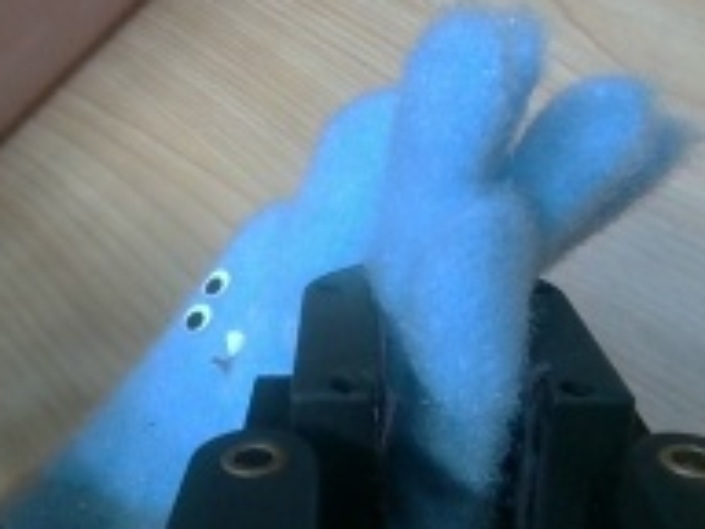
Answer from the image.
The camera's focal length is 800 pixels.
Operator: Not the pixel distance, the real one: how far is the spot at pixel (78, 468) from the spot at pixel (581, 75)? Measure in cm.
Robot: about 15 centimetres
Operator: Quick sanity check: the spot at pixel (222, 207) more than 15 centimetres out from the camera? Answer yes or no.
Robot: yes
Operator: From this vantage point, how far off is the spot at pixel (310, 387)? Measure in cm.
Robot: about 8 centimetres
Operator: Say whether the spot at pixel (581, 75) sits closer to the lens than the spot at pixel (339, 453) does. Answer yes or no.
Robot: no
